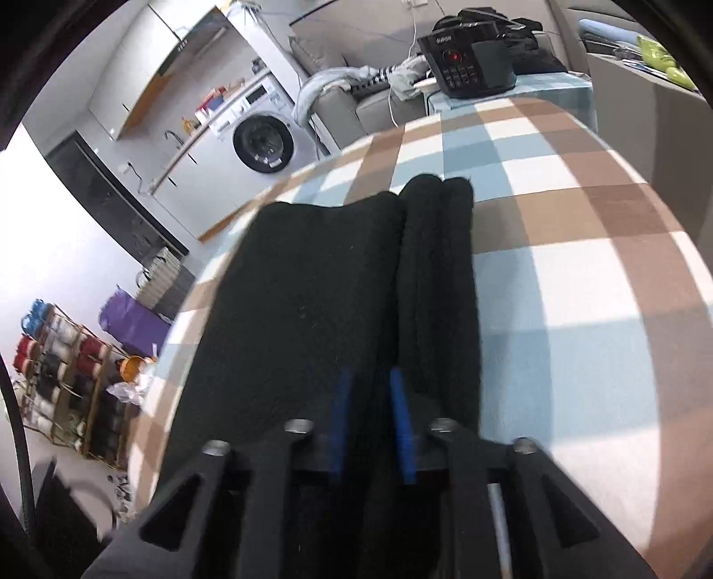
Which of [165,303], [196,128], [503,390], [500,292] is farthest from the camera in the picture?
[196,128]

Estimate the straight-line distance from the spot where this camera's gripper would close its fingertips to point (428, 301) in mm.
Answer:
54

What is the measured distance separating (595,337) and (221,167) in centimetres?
264.7

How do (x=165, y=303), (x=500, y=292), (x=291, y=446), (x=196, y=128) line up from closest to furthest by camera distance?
(x=291, y=446), (x=500, y=292), (x=165, y=303), (x=196, y=128)

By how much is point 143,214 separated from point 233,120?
144.4 centimetres

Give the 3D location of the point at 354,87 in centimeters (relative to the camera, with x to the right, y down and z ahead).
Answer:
(-8.7, -140.9, 135.8)

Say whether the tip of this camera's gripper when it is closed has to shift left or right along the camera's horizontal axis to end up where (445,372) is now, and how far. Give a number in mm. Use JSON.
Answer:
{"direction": "right", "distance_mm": 38}

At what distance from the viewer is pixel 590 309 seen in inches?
4.87

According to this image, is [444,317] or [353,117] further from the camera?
[353,117]

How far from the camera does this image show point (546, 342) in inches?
5.11

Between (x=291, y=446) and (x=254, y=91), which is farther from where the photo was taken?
(x=254, y=91)

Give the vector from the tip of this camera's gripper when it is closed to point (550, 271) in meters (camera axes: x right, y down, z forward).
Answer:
(0.119, -0.060, 0.022)

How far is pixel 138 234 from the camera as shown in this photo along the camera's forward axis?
2.22m

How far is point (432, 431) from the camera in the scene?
75mm

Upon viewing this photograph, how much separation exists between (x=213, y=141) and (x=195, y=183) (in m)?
0.53

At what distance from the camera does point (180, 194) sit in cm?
215.7

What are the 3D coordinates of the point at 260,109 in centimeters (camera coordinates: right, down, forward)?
(-80.1, -146.3, 154.1)

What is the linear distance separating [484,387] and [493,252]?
10.0 cm

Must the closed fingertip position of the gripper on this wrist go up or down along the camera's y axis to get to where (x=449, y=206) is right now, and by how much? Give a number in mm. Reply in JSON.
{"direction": "up", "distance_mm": 110}

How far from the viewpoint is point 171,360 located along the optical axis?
13.99 inches

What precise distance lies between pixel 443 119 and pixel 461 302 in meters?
0.43

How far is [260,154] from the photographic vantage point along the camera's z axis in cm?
189.4

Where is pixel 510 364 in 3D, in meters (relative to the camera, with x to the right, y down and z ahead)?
(0.079, 0.033, 0.135)

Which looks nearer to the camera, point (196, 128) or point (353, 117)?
point (353, 117)

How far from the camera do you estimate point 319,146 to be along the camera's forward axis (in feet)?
5.86

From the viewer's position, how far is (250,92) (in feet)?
4.66

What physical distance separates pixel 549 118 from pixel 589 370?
1.211ft
